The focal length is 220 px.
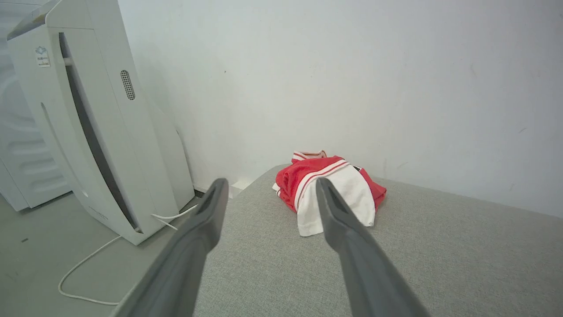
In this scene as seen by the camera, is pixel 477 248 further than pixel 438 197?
No

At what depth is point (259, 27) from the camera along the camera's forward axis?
1.951 ft

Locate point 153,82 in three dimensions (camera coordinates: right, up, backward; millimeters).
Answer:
(-541, 303, -920)

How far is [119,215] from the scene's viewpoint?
2.483 feet

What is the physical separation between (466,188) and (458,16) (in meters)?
0.38

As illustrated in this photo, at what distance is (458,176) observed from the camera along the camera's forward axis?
50.2cm

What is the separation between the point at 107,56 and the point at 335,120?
0.66m

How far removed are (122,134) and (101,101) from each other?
11.4cm

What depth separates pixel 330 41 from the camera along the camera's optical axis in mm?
523

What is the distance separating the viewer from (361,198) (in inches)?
13.30

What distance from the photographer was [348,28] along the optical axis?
19.42 inches

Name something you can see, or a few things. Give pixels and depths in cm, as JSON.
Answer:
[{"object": "tall white appliance", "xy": [88, 123], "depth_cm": 61.6}, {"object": "garment", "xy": [351, 193], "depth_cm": 34.2}]

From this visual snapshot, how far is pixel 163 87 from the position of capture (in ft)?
2.96

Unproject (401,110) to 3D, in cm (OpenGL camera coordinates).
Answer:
(28.7, 10.0, -50.9)

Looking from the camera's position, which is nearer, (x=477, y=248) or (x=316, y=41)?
(x=477, y=248)

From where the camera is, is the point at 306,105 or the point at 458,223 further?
the point at 306,105

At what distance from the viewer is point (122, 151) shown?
0.68 meters

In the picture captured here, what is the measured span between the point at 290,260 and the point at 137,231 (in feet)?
2.55
